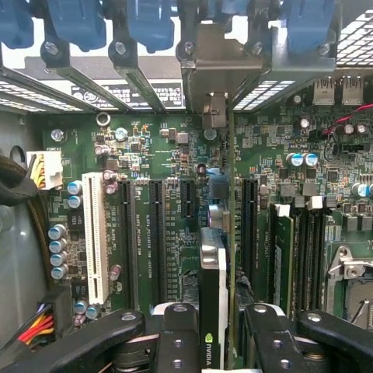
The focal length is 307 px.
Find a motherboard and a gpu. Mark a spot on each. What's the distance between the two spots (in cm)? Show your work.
Motherboard: at (185, 166), depth ≈ 20.4 cm
Gpu: at (213, 272), depth ≈ 13.1 cm
Gap in the image plane ≈ 5.3 cm
Depth gap = 20.4 − 13.1 = 7.3 cm
Total distance = √(gap in the image plane² + depth gap²) = √(5.3² + 7.3²) = 9.0 cm
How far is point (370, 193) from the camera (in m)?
0.208
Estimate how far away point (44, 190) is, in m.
0.198
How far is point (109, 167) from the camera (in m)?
0.202
